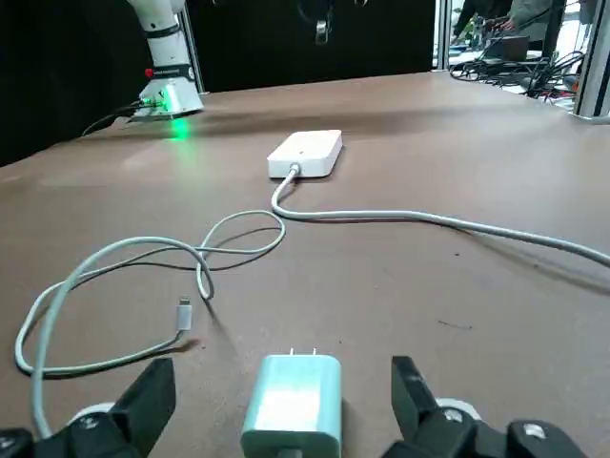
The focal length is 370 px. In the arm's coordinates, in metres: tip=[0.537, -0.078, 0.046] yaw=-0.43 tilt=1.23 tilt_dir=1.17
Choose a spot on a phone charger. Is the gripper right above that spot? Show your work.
Phone charger: at (293, 406)
Where the gripper would land: (292, 396)
Error right in the picture ~ 0.001 m
Error up in the picture ~ -0.005 m
Picture right, in the arm's axes = (cos(yaw), sin(yaw)) = (cos(-0.43), sin(-0.43)) = (0.909, -0.417)
Picture up, in the arm's axes = (-sin(yaw), cos(yaw)) = (0.417, 0.909)
Move = error right * picture right + error up * picture up = 0.001 * (0.909, -0.417) + (-0.005) * (0.417, 0.909) = (-0.001, -0.005) m
New position = tip + move = (0.537, -0.078) + (-0.001, -0.005) = (0.536, -0.083) m
Distance to move = sqrt((-0.001)**2 + (-0.005)**2) = 0.005 m
Lined up (within 0.02 m)? 0.005 < 0.02, so yes
